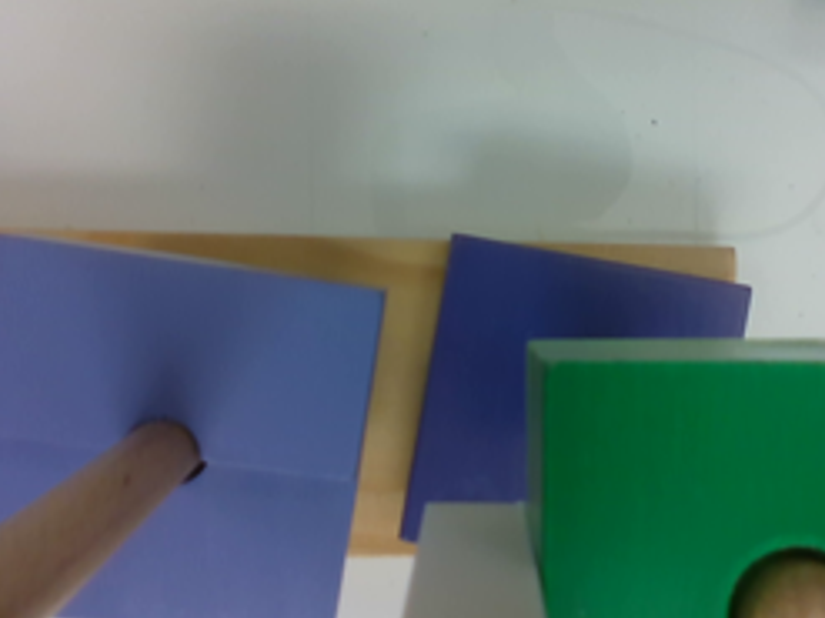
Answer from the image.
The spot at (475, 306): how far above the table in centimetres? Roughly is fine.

4

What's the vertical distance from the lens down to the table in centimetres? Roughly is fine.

29

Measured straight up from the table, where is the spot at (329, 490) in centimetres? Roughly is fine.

8

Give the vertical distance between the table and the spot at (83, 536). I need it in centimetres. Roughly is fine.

15

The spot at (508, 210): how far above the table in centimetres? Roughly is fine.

0

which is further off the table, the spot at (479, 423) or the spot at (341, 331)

spot at (341, 331)

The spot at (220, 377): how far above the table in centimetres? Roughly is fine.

9

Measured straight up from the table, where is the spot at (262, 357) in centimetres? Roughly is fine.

9

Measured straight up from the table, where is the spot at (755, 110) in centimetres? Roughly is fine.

0

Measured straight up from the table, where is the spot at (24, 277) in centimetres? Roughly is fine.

9

